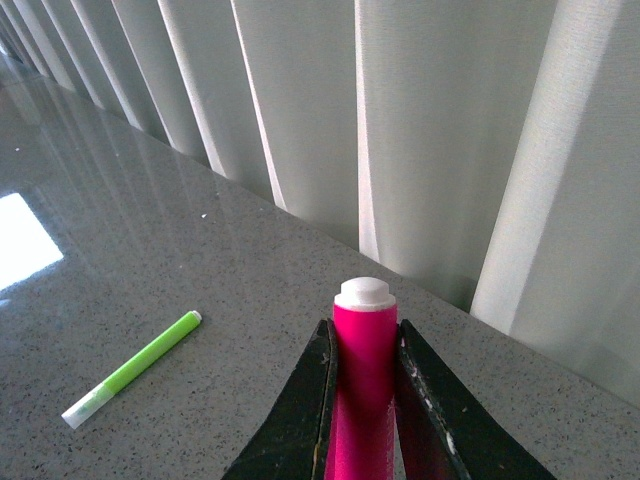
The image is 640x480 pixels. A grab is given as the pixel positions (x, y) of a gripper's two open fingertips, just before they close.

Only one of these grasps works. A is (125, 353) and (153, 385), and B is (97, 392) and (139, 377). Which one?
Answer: A

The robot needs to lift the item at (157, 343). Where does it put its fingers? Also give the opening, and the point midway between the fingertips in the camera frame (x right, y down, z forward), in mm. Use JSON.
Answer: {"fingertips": [[127, 355], [153, 381]], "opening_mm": 47, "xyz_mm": [-167, 114, 366]}

